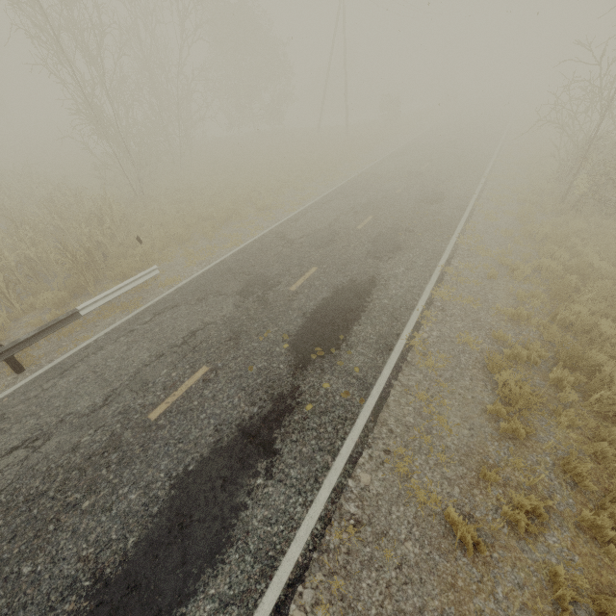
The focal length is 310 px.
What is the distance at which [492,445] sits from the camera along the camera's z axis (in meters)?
5.69

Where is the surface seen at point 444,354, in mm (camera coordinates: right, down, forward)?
(3316, 1137, 7500)

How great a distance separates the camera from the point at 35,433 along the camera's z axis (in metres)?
6.04

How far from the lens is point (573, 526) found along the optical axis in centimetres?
468

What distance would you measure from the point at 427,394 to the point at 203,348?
534 centimetres

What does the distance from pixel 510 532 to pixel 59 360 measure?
1003 cm

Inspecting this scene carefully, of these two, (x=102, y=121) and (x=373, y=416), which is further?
(x=102, y=121)

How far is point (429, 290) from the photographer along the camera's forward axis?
938 centimetres

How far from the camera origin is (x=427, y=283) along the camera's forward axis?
9.66m

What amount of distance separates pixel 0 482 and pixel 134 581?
10.6 ft

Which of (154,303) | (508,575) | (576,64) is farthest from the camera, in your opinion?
(576,64)

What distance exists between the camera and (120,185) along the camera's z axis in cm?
2030

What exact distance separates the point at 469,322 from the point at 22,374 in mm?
11512

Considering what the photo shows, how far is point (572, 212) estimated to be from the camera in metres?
13.3

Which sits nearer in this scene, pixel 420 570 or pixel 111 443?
pixel 420 570

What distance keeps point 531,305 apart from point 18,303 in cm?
1574

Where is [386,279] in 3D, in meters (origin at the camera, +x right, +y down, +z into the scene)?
(2.50, -0.91, 9.82)

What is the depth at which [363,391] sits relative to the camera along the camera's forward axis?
258 inches

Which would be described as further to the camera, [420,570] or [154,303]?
[154,303]

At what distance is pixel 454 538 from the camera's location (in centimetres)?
461

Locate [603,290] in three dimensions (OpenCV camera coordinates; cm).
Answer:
(832, -50, 866)

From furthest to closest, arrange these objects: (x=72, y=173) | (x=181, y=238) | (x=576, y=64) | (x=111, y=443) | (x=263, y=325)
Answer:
1. (x=576, y=64)
2. (x=72, y=173)
3. (x=181, y=238)
4. (x=263, y=325)
5. (x=111, y=443)

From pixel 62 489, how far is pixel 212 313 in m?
4.85
